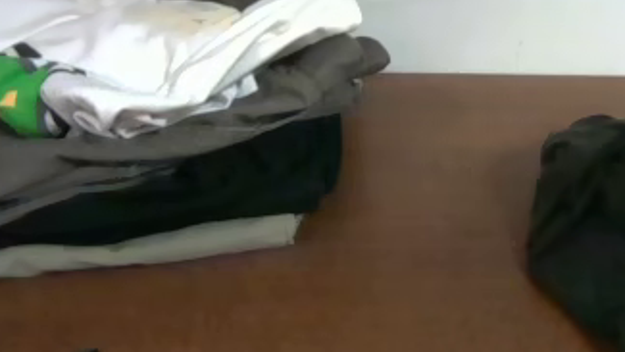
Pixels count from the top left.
Q: camera distance: the spot at (x=510, y=351) less than the spot at (x=222, y=222)? Write 1 for yes and 0 for no.
A: 1
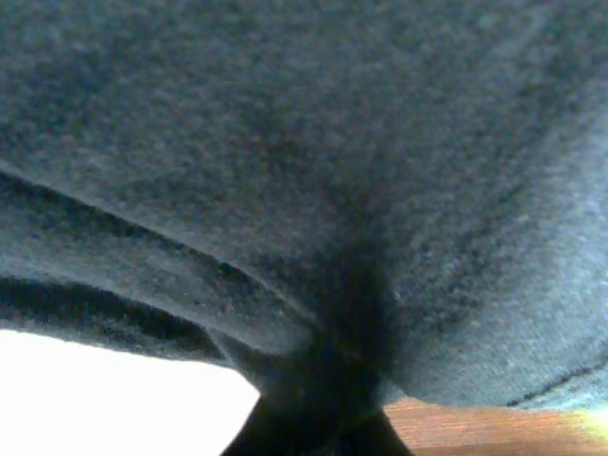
Q: camera distance: the spot at (x=113, y=374) less than the spot at (x=60, y=427)? Write 1 for yes and 0 for no.
A: 1
